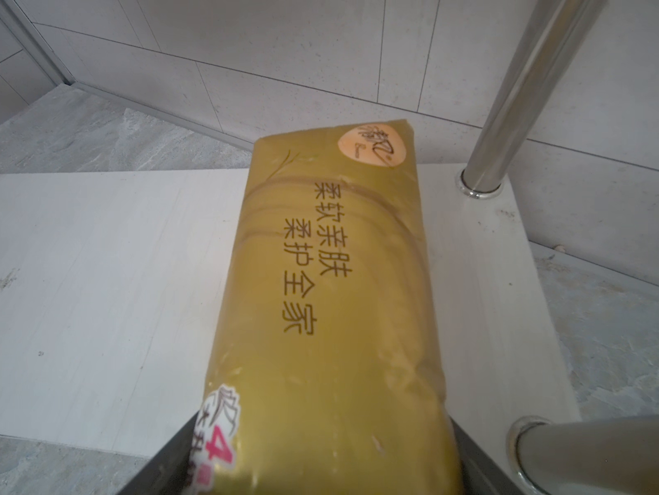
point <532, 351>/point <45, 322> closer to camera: point <532, 351>
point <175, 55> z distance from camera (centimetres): 35.6
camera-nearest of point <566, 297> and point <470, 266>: point <470, 266>
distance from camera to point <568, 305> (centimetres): 22.5
